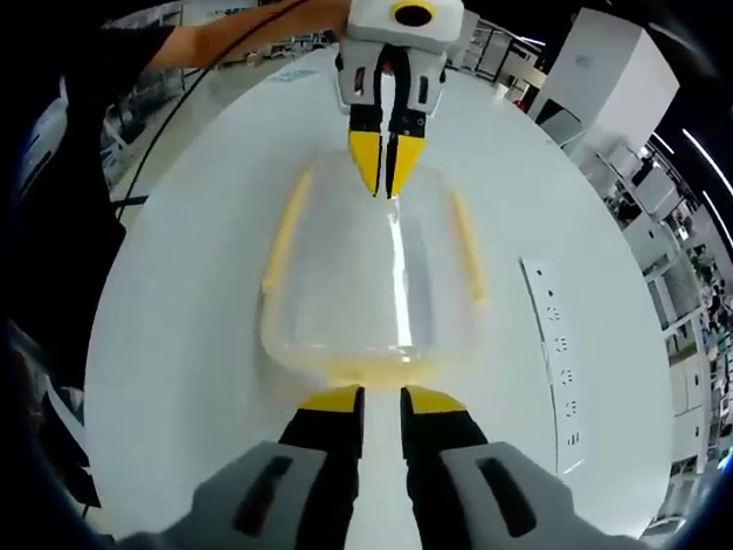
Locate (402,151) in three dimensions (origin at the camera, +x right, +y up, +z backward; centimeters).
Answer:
(2.4, 8.7, -15.7)

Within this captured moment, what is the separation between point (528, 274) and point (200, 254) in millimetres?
403

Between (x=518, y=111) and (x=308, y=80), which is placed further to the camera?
(x=518, y=111)

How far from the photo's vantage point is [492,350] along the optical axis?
0.716 ft

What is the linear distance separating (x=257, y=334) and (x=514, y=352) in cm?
25.6

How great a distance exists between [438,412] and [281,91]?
739 mm

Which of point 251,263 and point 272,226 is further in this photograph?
point 272,226

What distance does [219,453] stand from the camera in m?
0.137

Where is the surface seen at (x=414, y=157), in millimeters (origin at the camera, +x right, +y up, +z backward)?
(33, 85, -161)

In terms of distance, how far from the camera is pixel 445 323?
0.228 metres

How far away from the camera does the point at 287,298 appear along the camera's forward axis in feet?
0.721

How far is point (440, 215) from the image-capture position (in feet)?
1.004

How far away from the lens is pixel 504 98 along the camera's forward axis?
960mm

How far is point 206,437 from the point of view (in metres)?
0.142

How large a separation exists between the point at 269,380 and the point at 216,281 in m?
0.114

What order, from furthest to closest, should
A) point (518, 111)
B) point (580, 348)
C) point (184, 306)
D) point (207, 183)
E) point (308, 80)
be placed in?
point (518, 111) → point (308, 80) → point (207, 183) → point (580, 348) → point (184, 306)

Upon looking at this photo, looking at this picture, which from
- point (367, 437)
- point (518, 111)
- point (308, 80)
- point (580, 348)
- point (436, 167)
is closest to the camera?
point (367, 437)

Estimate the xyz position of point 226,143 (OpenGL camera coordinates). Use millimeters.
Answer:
(-255, 236, -345)

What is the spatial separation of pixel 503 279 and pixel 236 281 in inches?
11.73

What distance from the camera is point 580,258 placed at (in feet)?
1.065

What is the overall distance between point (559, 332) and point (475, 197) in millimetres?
235

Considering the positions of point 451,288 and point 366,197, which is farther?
point 366,197

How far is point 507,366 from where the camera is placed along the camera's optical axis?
0.688 feet
